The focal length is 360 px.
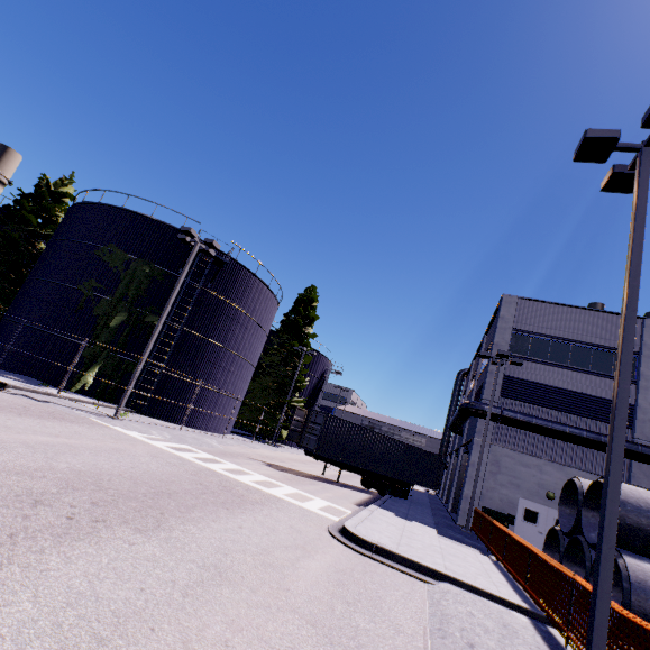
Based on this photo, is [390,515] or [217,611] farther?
[390,515]

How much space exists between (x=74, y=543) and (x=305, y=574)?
375 centimetres

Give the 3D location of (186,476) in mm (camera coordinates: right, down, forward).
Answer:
(-4177, 4596, 10703)

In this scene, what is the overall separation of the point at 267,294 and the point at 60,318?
46.4 feet

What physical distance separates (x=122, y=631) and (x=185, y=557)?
6.87ft

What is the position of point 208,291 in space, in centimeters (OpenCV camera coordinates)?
(-820, -231, 2524)

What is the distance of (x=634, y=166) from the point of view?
8086 mm

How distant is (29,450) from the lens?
809 cm

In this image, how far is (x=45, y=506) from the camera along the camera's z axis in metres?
5.54

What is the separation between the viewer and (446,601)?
709 cm

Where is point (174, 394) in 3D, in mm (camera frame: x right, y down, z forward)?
(-9959, 4644, 23594)

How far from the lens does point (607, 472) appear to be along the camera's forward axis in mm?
5738

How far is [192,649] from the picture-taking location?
3.49 metres

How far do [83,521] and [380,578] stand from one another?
575cm

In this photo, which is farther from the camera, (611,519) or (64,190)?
(64,190)

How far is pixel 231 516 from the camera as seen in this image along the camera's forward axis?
8217 mm

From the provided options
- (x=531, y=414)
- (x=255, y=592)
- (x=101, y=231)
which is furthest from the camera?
(x=101, y=231)

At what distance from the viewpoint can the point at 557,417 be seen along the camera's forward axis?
2147 centimetres

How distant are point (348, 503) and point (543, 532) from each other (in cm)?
1222

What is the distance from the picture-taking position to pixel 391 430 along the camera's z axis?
68.3m

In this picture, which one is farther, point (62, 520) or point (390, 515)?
point (390, 515)

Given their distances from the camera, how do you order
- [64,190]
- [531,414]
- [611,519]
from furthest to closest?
[64,190], [531,414], [611,519]

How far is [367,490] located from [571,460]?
12496 mm
